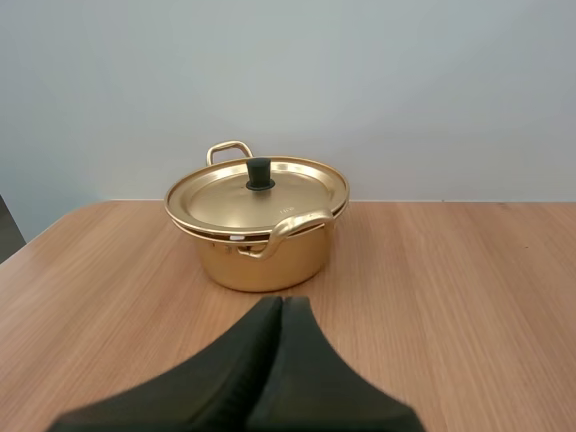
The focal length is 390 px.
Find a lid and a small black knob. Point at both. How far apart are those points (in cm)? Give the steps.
Lid: pixel (234, 197), depth ~ 35.1 cm
Small black knob: pixel (258, 167), depth ~ 35.7 cm
Difference across the image ~ 3.5 cm
Depth difference = 35.7 - 35.1 = 0.6 cm
Total distance = sqrt(difference across the image**2 + depth difference**2) = sqrt(3.5**2 + 0.6**2) = 3.6 cm
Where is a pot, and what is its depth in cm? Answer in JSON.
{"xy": [258, 217], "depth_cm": 31.6}
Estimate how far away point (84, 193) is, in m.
0.52
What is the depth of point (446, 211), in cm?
47.6
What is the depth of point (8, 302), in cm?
34.9
